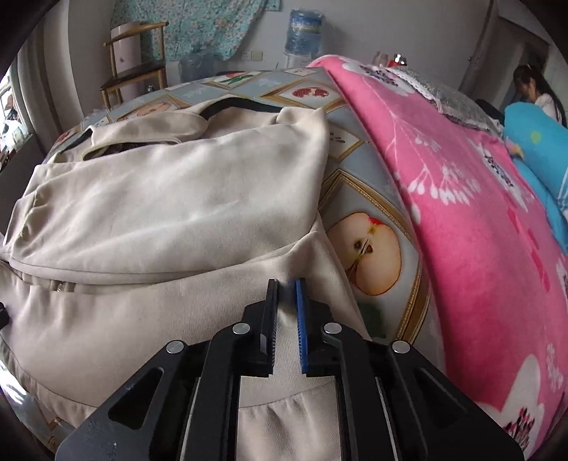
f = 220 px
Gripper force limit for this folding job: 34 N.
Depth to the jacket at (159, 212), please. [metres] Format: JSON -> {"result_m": 0.160}
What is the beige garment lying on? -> It is lying on a surface with a fruit-patterned cover.
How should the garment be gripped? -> Gently pinch the fabric's edge.
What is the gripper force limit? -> The gripper force limit is 34 N.
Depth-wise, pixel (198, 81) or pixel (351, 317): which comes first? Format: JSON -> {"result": "pixel (351, 317)"}
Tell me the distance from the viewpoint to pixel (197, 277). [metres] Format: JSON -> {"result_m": 0.129}
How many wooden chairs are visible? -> There is one wooden chair in view.
